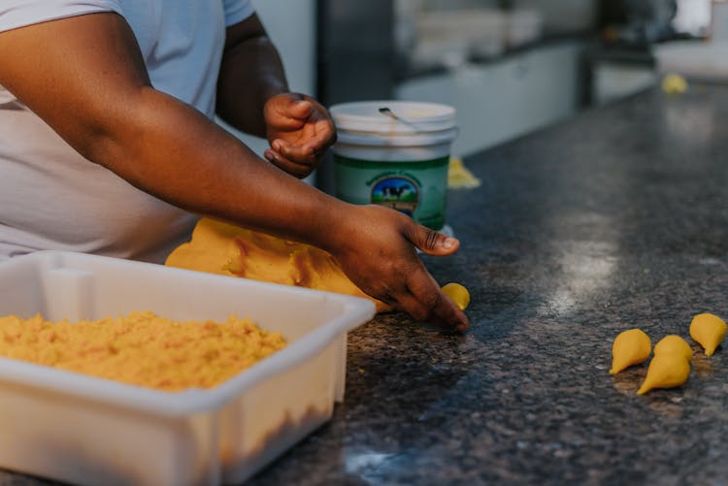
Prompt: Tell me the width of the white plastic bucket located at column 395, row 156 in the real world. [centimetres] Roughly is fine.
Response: 18 cm

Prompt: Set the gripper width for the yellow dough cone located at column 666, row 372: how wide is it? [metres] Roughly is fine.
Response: 0.04 m

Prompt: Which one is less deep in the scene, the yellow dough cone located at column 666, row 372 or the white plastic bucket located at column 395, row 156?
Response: the yellow dough cone

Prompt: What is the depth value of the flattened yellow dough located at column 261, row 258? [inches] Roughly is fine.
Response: 73 in

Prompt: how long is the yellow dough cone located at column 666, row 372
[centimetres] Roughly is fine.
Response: 7 cm

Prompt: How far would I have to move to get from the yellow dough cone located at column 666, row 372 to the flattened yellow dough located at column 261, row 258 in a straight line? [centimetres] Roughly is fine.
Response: 54 cm

